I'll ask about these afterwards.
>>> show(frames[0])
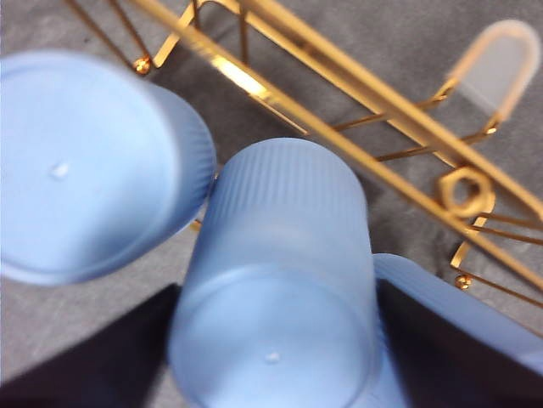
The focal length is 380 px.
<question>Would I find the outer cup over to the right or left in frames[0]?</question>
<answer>Left</answer>
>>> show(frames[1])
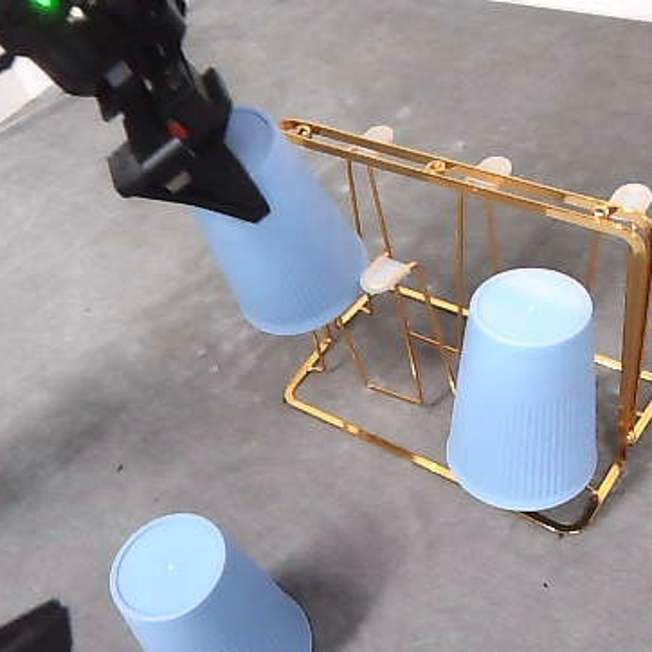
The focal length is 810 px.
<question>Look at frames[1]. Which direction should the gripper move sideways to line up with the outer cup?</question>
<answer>Left</answer>
